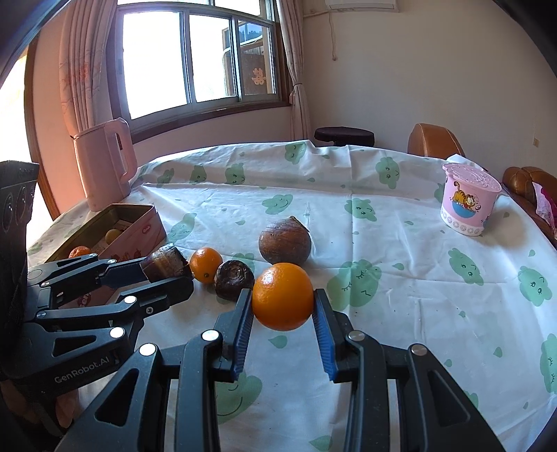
Report x, y, z in inches for the pink cup, relative to the camera, with axes x forward, y right, z up. (8.4, 9.8, 2.0)
